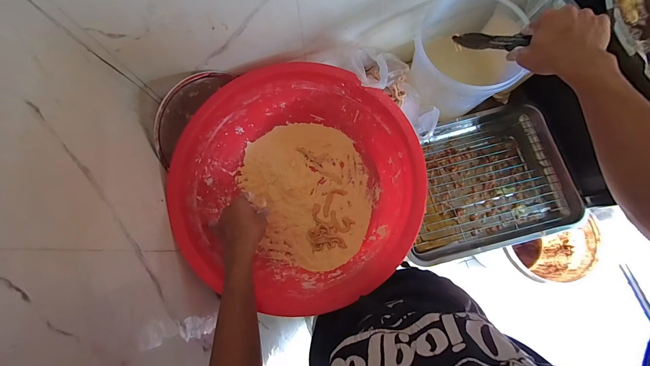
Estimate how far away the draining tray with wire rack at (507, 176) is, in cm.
62.8
